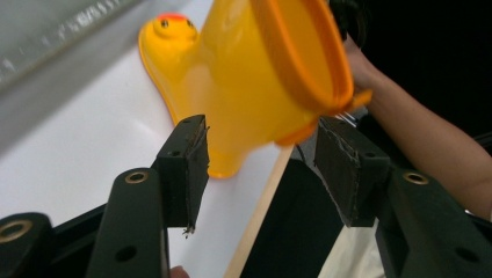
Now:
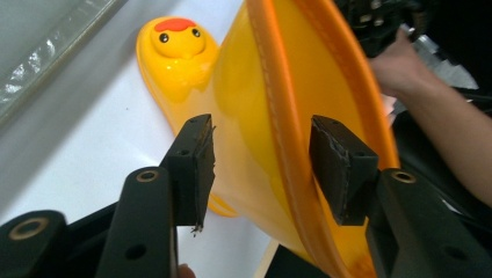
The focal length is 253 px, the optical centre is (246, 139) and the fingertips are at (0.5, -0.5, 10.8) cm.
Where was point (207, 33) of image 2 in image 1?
[199, 28]
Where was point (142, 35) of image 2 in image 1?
[146, 24]
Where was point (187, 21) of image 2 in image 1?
[183, 17]
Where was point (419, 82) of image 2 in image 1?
[369, 75]
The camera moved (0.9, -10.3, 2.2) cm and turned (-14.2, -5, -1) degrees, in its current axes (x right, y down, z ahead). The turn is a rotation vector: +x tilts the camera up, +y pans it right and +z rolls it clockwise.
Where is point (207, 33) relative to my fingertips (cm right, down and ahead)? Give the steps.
Same point in image 1: (199, 28)
Lens distortion: small
With the camera's turn undone = (199, 28) rotated by (14.2, 5, 1) degrees = (219, -56)
Disparity in y = -56 − 33 = -89 px
Pixels from centre = -56 − 139 = -195 px
Depth = (focal length × move down − pixels from centre × move ahead) / disparity = (253 × (-10.3) − (-195) × 2.2) / (-89) = (-2605.9 − (-429)) / (-89) = -2176.9 / (-89) = 24.5 cm
Right of the camera = (x − centre x) × depth / focal length = (207 − 246) × 24.5 / 253 = -3.8 cm
Down from the camera = (y − centre y) × depth / focal length = (33 − 139) × 24.5 / 253 = -10.3 cm
From the fingertips = (right, down, depth) − fingertips = (-3.8, -10.3, 24.5) − (0.5, -0.5, 10.8) = (-4.3, -9.8, 13.7) cm
Between the fingers? no
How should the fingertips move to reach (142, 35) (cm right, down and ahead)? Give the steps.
Same point in image 1: (146, 24)
Lens distortion: small
With the camera's turn undone = (146, 24) rotated by (14.2, 5, 1) degrees = (160, -59)
Disparity in y = -59 − 35 = -94 px
Pixels from centre = -59 − 139 = -198 px
Depth = (focal length × move down − pixels from centre × move ahead) / disparity = (253 × (-10.3) − (-198) × 2.2) / (-94) = (-2605.9 − (-435.6)) / (-94) = -2170.3 / (-94) = 23.1 cm
Right of the camera = (x − centre x) × depth / focal length = (142 − 246) × 23.1 / 253 = -9.5 cm
Down from the camera = (y − centre y) × depth / focal length = (35 − 139) × 23.1 / 253 = -9.5 cm
From the fingertips = (right, down, depth) − fingertips = (-9.5, -9.5, 23.1) − (0.5, -0.5, 10.8) = (-10.0, -9.0, 12.3) cm
Between the fingers? no
